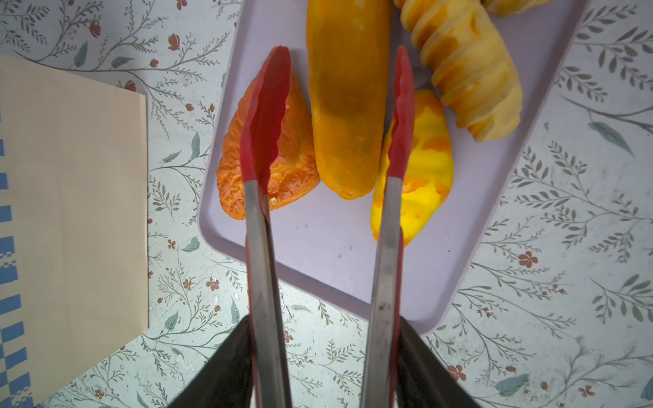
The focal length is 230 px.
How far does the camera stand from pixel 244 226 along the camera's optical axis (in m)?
0.252

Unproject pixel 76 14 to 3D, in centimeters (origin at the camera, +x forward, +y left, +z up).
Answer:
(26.3, 28.8, 20.0)

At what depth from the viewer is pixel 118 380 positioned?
324mm

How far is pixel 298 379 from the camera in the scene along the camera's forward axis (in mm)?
266

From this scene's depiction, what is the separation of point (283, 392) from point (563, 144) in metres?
0.262

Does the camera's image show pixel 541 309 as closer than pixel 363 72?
No

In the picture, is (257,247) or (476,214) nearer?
(257,247)

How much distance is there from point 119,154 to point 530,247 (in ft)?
1.355

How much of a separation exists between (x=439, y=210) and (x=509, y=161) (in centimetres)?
6.7

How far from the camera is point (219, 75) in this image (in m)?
0.239

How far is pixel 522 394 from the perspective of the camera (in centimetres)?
22.0

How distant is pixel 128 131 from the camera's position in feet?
0.812

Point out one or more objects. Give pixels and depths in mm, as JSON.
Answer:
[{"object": "long roll", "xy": [346, 105], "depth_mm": 165}]

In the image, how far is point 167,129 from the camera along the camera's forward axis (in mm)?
259

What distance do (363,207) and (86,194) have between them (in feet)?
0.877

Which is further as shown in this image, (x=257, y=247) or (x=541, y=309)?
(x=541, y=309)

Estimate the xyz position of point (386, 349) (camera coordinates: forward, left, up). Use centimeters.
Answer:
(7.7, -2.1, -4.8)

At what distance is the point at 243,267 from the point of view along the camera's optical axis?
0.858 ft
